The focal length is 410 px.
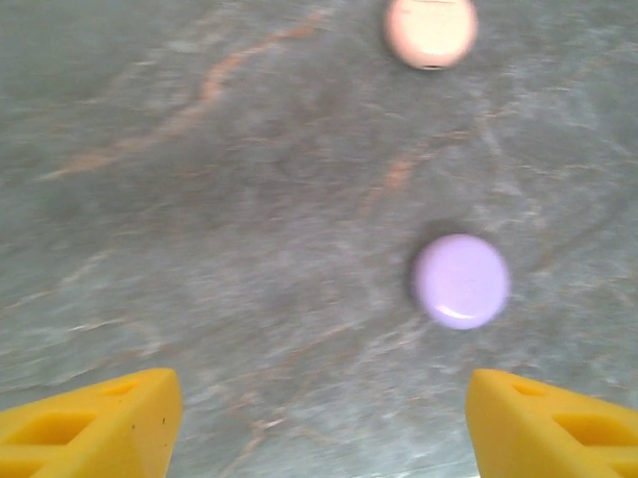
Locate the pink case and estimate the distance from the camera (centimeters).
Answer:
(431, 25), 22.3 centimeters

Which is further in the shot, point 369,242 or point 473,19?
point 473,19

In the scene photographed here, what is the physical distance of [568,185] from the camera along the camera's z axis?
0.797ft

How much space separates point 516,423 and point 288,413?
157 millimetres

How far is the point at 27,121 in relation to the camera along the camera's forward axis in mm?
210

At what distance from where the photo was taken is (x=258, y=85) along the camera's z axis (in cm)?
22.8

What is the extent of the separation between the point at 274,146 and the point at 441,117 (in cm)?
9.9

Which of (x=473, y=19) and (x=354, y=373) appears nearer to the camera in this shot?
(x=354, y=373)

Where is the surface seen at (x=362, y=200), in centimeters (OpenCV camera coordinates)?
(2.4, -2.1, 22.6)

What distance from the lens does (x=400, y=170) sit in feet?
0.759

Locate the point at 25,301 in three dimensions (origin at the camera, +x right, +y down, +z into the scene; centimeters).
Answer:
(-14.5, 3.1, 20.0)

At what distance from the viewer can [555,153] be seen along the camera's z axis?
9.63 inches

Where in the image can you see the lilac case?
(461, 281)

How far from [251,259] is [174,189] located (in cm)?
5.5

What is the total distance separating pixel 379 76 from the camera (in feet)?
0.778

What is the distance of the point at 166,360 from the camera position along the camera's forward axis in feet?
0.669

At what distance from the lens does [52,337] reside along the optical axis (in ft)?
0.653

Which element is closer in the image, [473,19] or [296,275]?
[296,275]

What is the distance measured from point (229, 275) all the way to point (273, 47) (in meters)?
0.131
